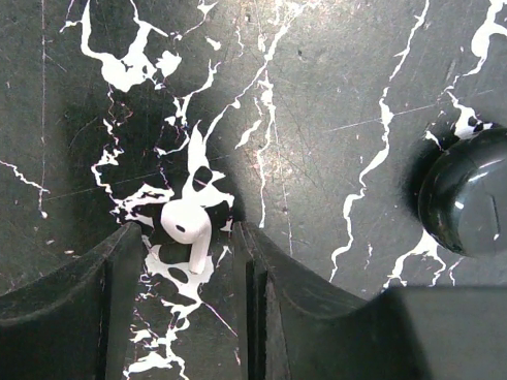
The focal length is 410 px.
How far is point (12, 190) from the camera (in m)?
0.141
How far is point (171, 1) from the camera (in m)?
0.121
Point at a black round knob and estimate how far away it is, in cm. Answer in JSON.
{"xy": [479, 190], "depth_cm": 13.6}
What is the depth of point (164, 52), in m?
0.127
